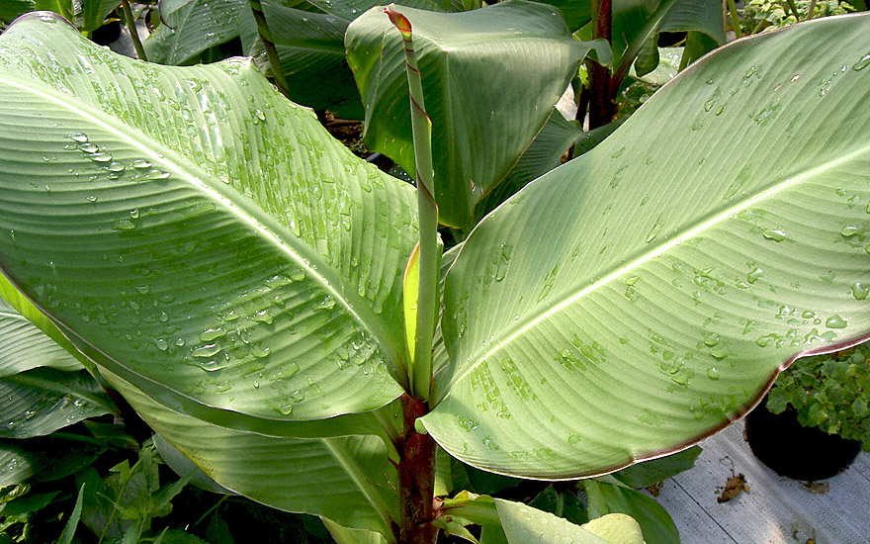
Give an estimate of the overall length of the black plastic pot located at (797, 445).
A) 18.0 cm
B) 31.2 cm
A)
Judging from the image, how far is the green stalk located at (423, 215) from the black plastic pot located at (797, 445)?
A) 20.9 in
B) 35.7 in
B)
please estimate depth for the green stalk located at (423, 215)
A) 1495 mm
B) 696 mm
B)
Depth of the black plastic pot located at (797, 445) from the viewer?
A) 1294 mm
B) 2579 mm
A)
